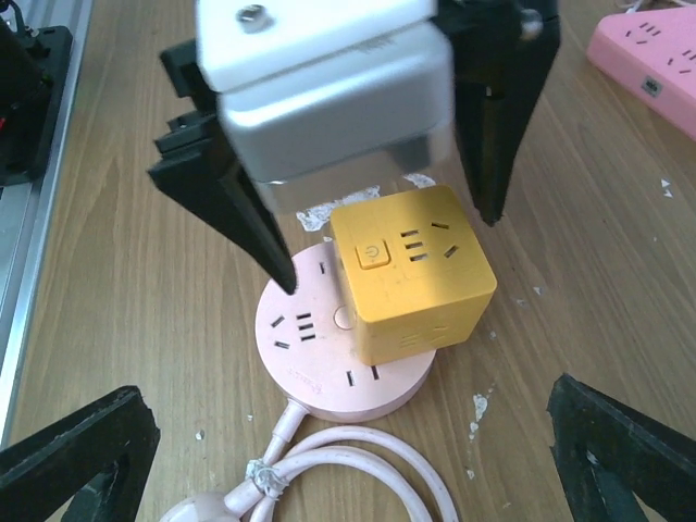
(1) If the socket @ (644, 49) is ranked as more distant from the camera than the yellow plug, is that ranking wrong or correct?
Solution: correct
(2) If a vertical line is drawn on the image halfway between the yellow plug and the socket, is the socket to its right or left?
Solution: right
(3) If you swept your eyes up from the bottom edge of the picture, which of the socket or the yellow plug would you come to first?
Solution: the yellow plug
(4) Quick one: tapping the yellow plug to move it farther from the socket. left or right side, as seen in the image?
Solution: right
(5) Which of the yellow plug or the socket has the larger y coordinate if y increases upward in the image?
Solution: the socket
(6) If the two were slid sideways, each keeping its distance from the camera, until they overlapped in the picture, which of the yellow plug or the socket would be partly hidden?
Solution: the socket
